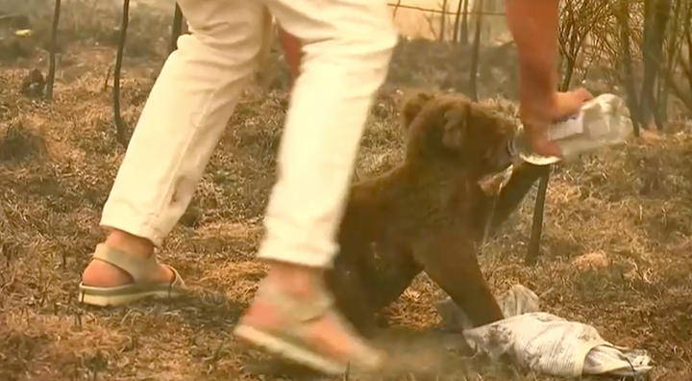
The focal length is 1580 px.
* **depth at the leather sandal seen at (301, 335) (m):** 2.5
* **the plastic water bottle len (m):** 0.2
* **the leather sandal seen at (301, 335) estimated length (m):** 0.2
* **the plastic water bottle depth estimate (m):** 2.9
